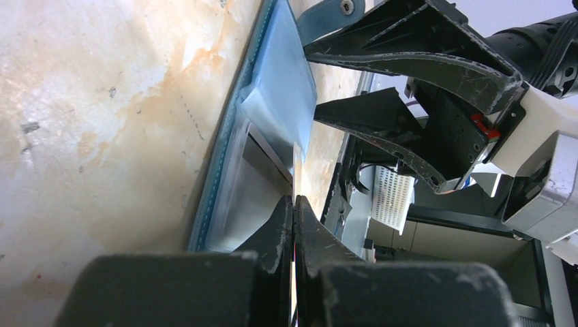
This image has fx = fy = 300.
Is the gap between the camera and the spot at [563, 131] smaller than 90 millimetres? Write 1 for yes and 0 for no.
0

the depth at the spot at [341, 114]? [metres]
roughly 0.246 metres

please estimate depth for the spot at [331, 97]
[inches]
roughly 12.6 inches

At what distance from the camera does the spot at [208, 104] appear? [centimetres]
roughly 12.3 centimetres

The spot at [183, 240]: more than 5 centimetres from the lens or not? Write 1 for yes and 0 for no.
1

